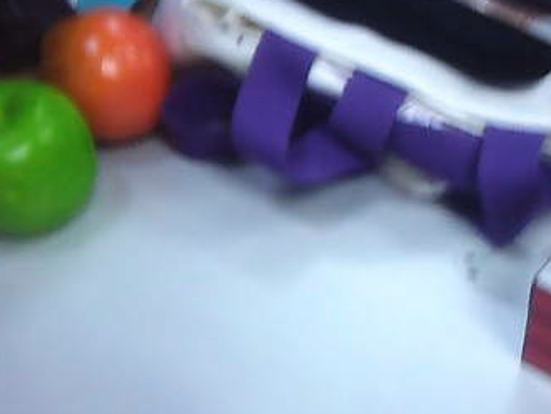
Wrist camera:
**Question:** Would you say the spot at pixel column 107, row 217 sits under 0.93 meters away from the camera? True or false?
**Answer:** True

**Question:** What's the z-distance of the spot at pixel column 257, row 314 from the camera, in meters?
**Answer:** 0.39 meters

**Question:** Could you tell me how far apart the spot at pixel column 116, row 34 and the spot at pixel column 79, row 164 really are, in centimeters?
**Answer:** 8 centimeters

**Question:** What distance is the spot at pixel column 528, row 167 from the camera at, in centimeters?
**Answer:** 37 centimeters

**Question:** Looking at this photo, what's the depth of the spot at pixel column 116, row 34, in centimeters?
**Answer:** 46 centimeters

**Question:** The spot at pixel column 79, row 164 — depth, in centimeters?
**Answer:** 43 centimeters

